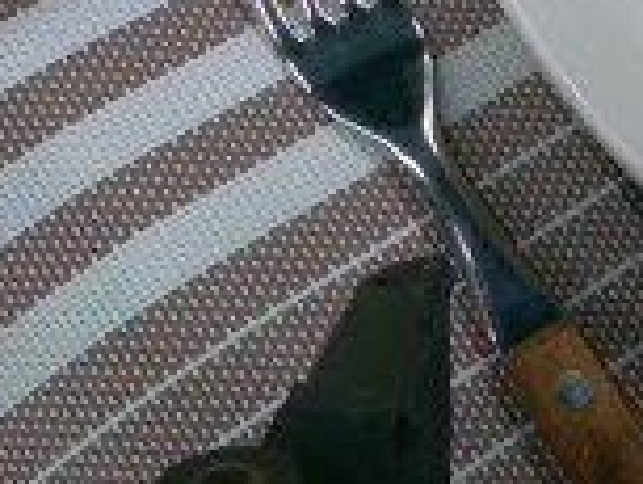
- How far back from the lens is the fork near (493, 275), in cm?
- 14.6 centimeters
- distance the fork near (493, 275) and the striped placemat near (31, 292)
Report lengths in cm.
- 7.4 centimeters
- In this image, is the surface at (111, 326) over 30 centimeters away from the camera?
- no
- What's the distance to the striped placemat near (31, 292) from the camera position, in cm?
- 16.0 centimeters
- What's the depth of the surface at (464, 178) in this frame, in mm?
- 152 millimeters
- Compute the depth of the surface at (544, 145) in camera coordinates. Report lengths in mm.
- 154 millimeters
